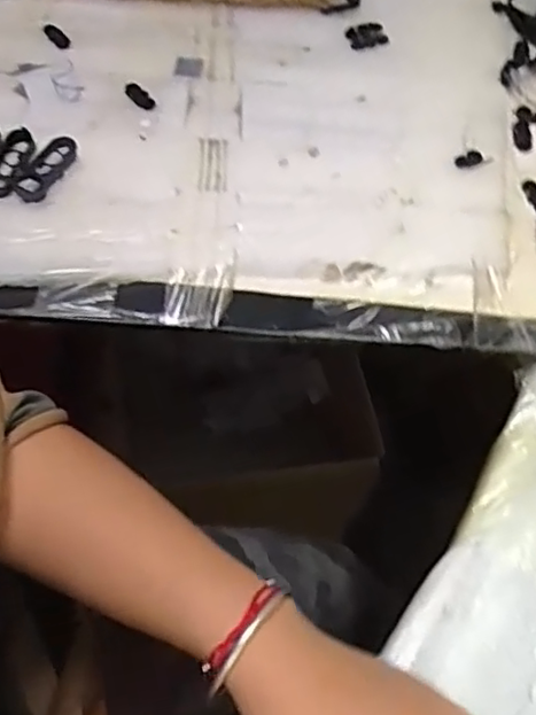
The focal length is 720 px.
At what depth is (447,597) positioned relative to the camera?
36.1 centimetres

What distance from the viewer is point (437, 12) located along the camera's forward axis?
58.2 cm

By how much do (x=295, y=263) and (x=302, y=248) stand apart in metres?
0.011

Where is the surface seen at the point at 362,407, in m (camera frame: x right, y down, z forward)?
(0.150, 0.081, 1.152)

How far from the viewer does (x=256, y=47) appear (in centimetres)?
54.4

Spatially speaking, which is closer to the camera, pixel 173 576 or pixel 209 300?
pixel 173 576

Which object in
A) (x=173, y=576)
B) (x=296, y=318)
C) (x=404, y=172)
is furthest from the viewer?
(x=404, y=172)

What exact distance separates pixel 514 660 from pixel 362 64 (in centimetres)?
41.7

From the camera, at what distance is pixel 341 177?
47.4 cm

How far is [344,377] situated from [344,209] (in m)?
0.704

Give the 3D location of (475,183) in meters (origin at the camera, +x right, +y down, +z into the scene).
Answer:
(0.138, -0.116, 0.488)

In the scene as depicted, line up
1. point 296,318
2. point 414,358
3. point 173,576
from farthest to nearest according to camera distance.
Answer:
1. point 414,358
2. point 296,318
3. point 173,576

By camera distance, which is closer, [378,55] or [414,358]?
[378,55]

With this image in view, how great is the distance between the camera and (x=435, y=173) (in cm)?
48.8

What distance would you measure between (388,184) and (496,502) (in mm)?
216

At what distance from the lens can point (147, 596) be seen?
0.334m

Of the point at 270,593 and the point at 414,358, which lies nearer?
the point at 270,593

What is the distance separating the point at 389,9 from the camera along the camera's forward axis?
575 mm

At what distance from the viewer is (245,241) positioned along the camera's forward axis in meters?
0.443

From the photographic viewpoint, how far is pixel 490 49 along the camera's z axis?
565mm

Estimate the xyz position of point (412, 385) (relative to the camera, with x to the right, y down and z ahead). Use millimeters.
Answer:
(222, 43, 1111)

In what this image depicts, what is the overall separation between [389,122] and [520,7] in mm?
163

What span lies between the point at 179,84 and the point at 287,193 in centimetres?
12.8
